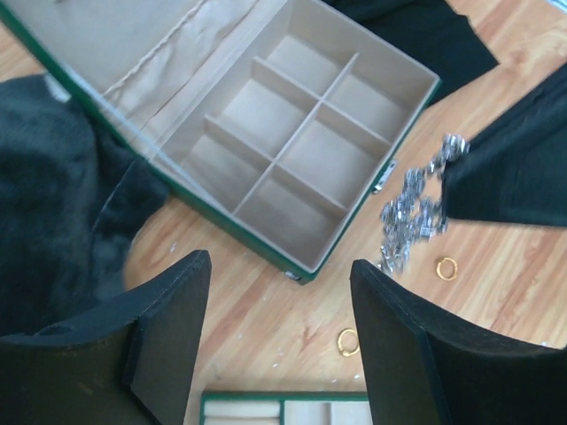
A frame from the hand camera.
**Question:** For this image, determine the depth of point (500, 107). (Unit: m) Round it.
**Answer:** 0.43 meters.

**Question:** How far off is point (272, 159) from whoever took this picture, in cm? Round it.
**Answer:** Close to 35 centimeters.

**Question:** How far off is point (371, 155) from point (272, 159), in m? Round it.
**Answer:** 0.11 meters

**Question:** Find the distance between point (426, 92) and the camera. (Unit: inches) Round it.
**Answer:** About 15 inches from the camera.

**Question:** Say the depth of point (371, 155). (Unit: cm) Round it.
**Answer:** The depth is 39 centimeters.

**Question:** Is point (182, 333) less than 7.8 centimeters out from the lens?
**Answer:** no

